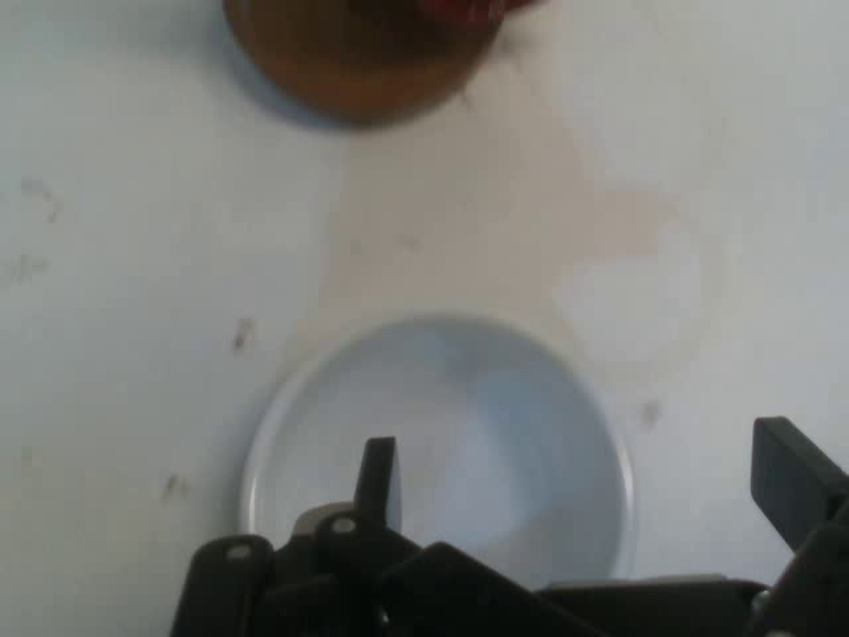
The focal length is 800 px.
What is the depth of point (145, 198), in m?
0.400
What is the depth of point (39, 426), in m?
0.372
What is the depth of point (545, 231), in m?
0.395
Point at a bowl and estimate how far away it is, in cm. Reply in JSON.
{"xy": [463, 410], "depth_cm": 36.9}
